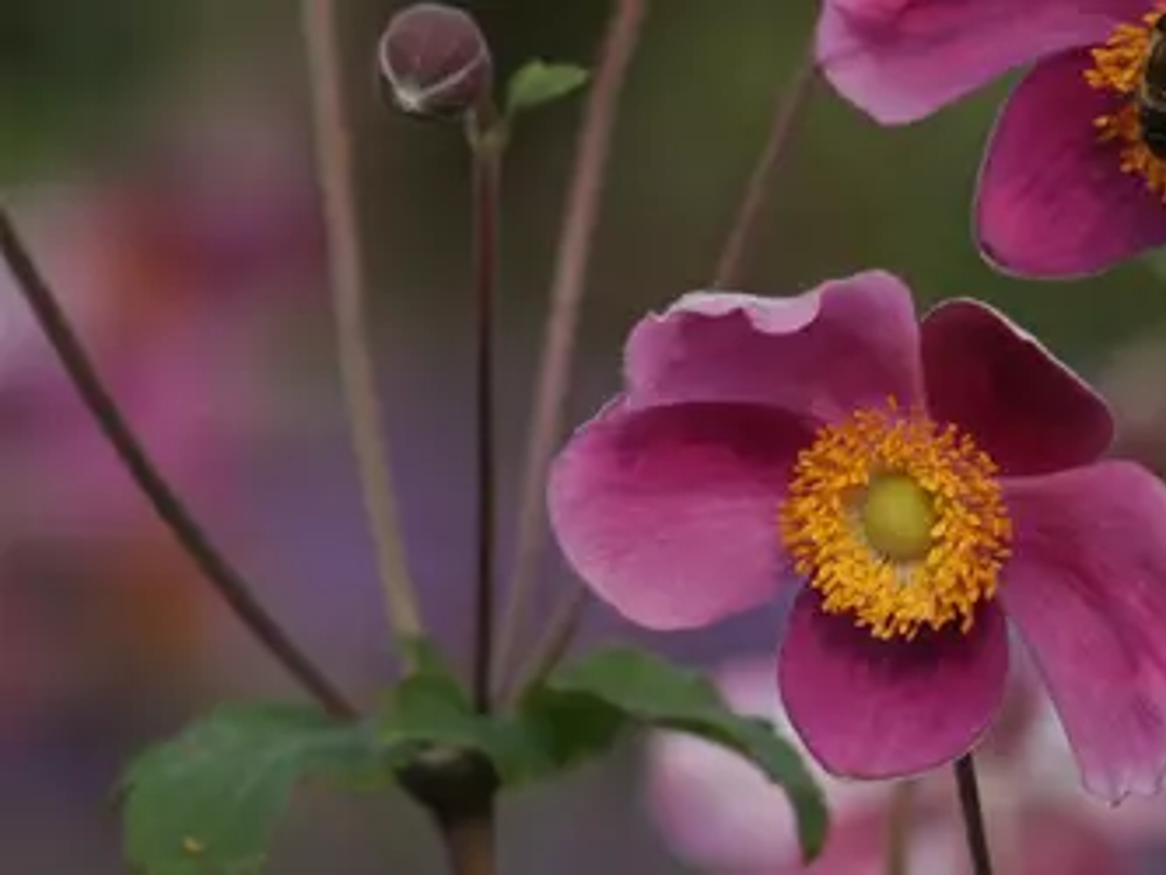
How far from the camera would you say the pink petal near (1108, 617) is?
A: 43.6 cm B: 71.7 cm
A: 43.6 cm
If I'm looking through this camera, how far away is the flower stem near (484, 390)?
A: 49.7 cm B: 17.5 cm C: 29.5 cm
A: 49.7 cm
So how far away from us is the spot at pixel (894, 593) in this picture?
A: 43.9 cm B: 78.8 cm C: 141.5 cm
A: 43.9 cm
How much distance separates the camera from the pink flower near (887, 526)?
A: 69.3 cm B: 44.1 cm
B: 44.1 cm
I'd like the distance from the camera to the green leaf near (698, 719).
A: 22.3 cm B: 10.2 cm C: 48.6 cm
C: 48.6 cm
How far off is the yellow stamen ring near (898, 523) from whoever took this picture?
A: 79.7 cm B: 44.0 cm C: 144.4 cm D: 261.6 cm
B: 44.0 cm
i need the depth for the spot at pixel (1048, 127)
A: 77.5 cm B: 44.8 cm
B: 44.8 cm
